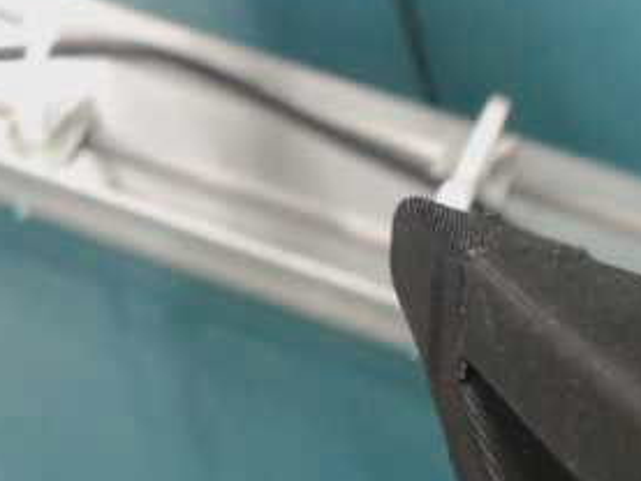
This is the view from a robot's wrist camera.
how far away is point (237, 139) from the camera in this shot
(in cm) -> 41.1 centimeters
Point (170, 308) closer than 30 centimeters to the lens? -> nope
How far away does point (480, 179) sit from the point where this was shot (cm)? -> 40.0 centimeters
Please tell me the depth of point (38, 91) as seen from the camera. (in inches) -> 15.2 inches
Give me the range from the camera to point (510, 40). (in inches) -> 18.3 inches
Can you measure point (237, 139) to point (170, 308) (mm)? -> 50 millimeters
